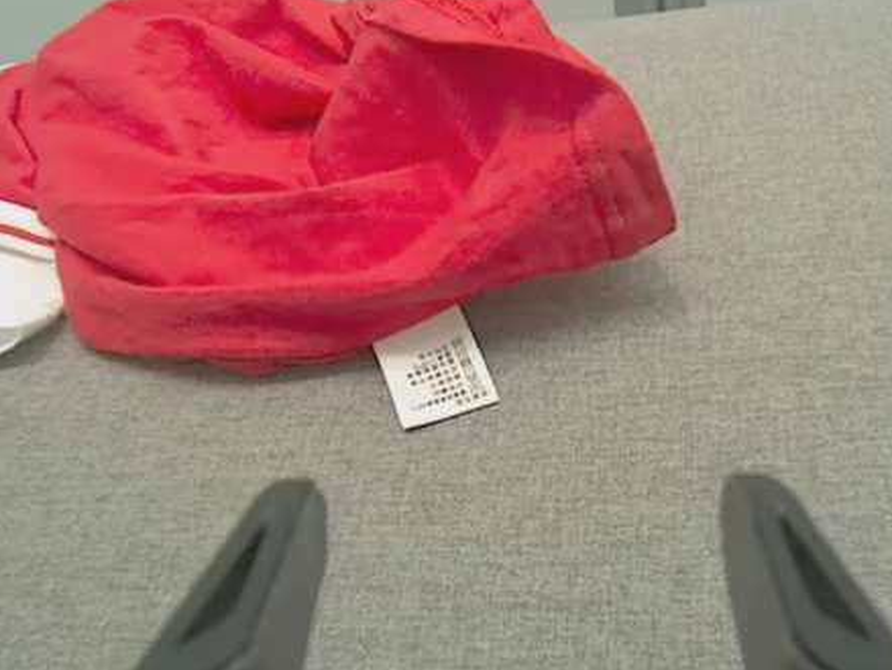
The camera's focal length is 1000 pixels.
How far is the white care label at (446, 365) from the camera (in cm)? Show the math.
Real span ≈ 2.6 cm
Edge pixels: (389, 389), (479, 352)
Span in the image = √((479 - 389)² + (389 - 352)²) = 97 px
Distance = focal length · real span / span in the image = 1000 · 2.6 / 97 = 26.8 cm
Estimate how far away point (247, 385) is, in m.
0.280
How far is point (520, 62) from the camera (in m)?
0.249
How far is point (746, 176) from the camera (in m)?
0.314
